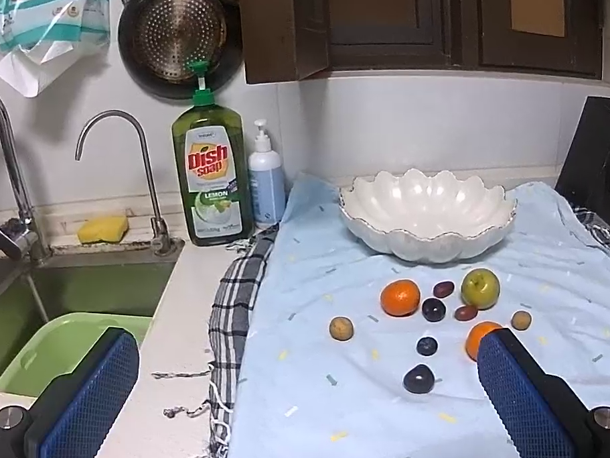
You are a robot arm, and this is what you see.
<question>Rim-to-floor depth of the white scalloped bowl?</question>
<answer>around 60 millimetres</answer>
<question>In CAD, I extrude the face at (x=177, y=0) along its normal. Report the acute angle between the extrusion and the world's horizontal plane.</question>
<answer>around 1 degree</answer>
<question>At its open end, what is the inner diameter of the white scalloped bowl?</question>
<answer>around 266 millimetres</answer>
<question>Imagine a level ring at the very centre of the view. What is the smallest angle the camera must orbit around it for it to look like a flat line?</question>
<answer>around 25 degrees</answer>
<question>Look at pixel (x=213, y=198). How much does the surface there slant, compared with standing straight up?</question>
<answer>around 1 degree</answer>
